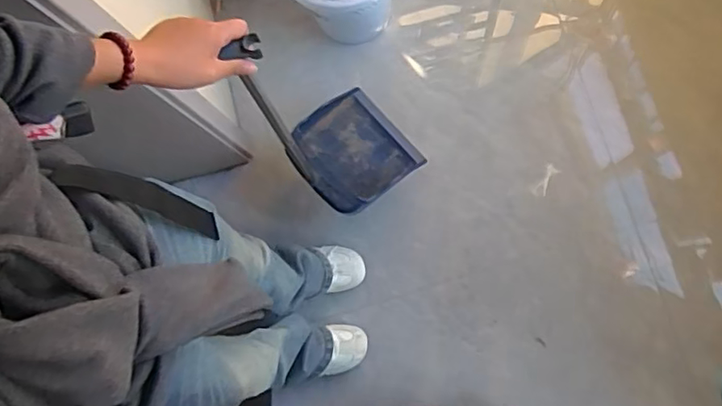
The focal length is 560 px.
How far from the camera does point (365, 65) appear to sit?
1396mm

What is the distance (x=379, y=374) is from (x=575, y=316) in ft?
1.49

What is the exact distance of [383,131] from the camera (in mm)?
1256

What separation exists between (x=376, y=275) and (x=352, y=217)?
0.14 meters

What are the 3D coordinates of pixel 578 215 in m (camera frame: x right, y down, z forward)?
(0.506, 0.030, 1.246)

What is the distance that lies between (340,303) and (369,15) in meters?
0.68

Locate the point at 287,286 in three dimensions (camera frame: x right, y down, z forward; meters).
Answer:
(-0.133, 0.156, 1.115)

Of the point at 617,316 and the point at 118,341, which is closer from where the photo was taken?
the point at 118,341

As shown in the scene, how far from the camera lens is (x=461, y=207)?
1309 mm

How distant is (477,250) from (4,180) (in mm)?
1121

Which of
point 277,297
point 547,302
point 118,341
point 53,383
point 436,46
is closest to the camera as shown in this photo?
point 53,383

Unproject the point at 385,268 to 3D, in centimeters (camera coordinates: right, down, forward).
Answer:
(6.3, 14.9, 131.9)

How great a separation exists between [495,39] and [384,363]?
1.50 meters

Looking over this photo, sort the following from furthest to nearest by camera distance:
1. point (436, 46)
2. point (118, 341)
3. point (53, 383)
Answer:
point (436, 46) → point (118, 341) → point (53, 383)

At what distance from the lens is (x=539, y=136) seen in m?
1.28

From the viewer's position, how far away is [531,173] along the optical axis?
127.9 cm

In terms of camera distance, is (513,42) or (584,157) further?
(513,42)

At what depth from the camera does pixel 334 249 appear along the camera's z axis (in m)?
1.29

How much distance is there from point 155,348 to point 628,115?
2.19 m

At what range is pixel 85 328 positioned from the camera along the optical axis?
276 mm

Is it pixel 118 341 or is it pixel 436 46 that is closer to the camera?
pixel 118 341

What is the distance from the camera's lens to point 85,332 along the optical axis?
0.28m

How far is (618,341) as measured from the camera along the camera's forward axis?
1184 mm
